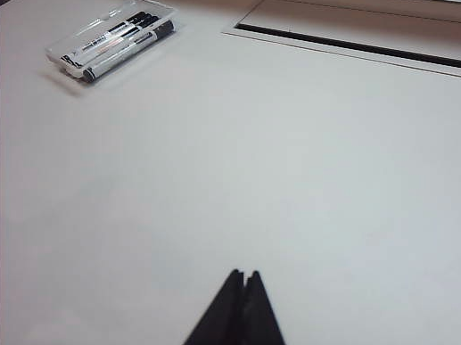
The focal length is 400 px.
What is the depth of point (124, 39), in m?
0.57
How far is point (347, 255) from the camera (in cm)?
31.0
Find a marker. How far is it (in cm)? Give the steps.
Pixel: (106, 64)
Edge pixels: (85, 77), (172, 23)
Span in pixels = √((172 − 85)² + (77 − 23)²) = 102 px
True span ≈ 14.6 cm
Distance = focal length × true span ÷ span in pixels = 400 × 14.6 ÷ 102 = 57.3 cm
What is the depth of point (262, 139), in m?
0.41
